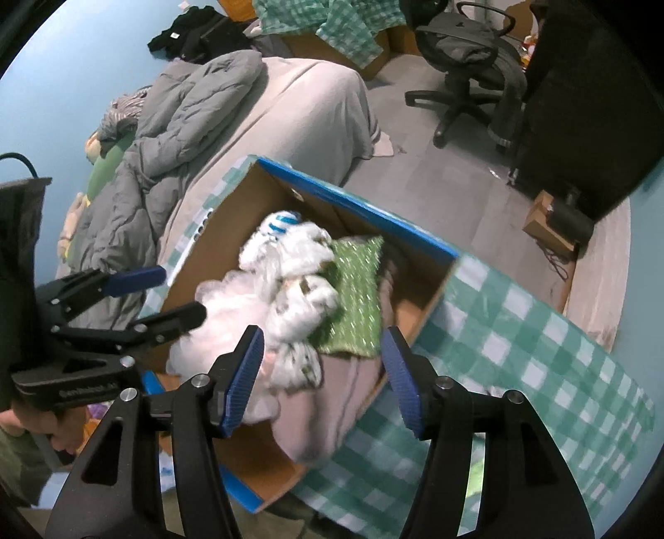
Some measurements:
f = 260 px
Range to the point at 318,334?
I'd say 19.5 centimeters.
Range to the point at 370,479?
I'd say 23.5 centimeters.
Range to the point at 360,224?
I'd say 24.4 centimeters.
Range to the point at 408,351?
I'd say 9.7 centimeters.
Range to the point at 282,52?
I'd say 129.2 centimeters.
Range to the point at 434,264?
I'd say 20.6 centimeters.
